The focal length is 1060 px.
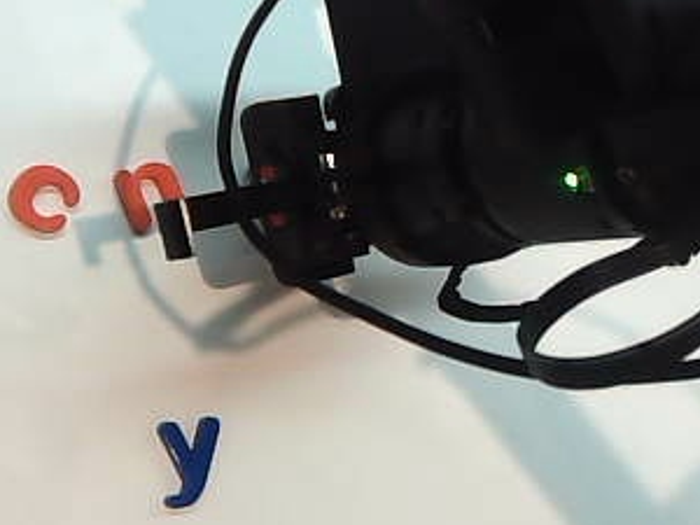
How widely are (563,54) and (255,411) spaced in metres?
0.225

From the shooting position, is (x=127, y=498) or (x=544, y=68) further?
(x=127, y=498)

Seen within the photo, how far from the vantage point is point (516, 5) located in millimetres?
233

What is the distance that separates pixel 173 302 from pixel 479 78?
197 mm

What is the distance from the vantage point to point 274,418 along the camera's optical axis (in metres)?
0.418

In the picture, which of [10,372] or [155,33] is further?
[155,33]

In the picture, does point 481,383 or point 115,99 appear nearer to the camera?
point 115,99

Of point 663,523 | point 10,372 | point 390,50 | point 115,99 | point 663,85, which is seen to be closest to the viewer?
point 663,85

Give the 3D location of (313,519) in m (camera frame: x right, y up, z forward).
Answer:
(-0.014, -0.102, 0.416)

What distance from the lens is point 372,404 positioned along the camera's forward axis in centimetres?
43.6

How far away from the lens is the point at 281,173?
1.082 ft

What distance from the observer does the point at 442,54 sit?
307mm

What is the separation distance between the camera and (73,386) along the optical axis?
0.390 metres

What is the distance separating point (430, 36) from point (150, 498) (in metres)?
0.199

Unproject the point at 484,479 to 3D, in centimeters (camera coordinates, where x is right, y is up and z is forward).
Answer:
(5.8, -9.4, 45.0)

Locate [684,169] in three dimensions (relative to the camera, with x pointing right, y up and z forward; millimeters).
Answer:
(69, 19, 215)

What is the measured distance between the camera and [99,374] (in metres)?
0.395

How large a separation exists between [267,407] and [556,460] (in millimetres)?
139

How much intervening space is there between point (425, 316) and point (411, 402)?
0.038m

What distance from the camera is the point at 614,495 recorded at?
476 millimetres

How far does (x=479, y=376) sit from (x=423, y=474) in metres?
0.050

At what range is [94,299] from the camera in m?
0.399

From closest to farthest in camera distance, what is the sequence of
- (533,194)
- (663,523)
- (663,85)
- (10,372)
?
(663,85)
(533,194)
(10,372)
(663,523)
